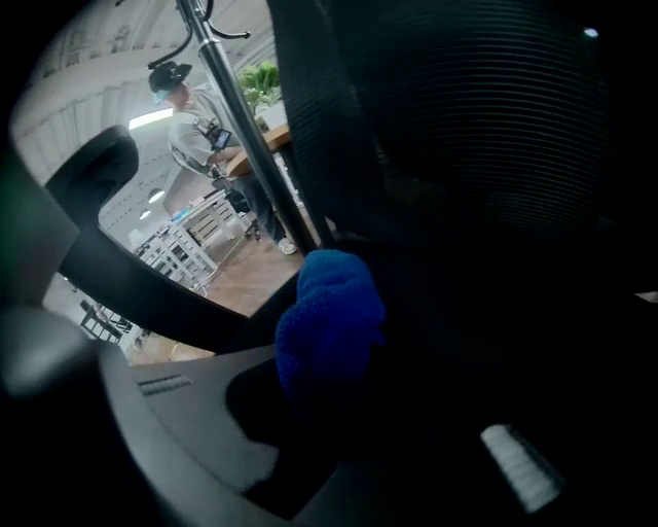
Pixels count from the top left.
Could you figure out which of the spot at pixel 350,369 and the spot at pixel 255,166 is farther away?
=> the spot at pixel 255,166
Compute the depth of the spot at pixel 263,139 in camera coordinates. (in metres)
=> 0.244 m
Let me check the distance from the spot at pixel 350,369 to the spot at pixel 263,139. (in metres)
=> 0.366 m
